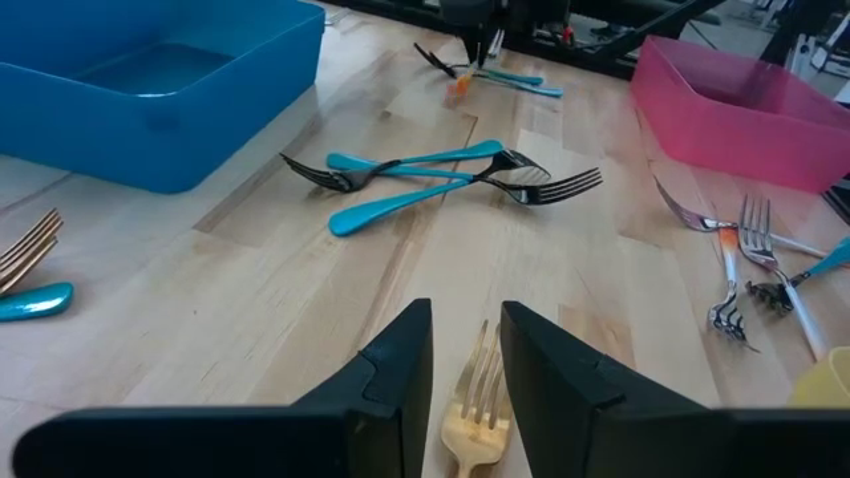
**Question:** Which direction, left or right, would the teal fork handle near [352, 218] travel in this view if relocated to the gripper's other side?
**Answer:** Right.

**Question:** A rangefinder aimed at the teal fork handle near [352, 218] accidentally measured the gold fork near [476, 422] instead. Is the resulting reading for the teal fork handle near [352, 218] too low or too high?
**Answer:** Too low.

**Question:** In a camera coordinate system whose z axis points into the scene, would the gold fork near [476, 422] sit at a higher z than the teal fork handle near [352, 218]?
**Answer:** No.

